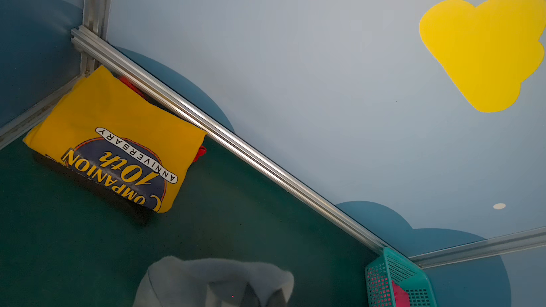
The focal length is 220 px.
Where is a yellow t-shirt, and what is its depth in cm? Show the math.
Location: (112, 129)
Edges: (92, 182), (145, 99)
Apparent span = sqrt((145 - 92)**2 + (182 - 99)**2) = 98 px
Actual span ~ 17.4 cm
Distance = focal length * actual span / apparent span = 220 * 17.4 / 98 = 39.1 cm
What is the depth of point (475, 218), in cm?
63.1
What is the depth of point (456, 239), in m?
0.715
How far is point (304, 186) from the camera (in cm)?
64.9
